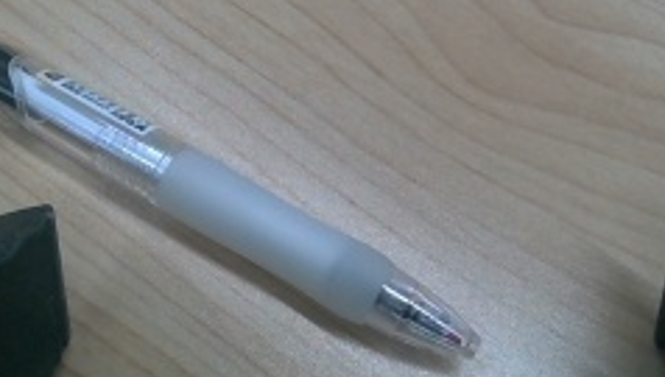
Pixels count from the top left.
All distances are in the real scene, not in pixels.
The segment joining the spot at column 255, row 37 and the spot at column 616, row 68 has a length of 0.072 m.
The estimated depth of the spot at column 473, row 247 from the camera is 0.104 m.
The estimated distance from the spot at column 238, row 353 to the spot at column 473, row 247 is 0.043 m.
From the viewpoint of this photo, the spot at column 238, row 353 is 0.094 m away.
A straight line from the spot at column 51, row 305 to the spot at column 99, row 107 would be 0.039 m long.
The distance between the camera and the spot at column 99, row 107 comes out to 0.102 m.
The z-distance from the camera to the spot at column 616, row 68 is 0.122 m.
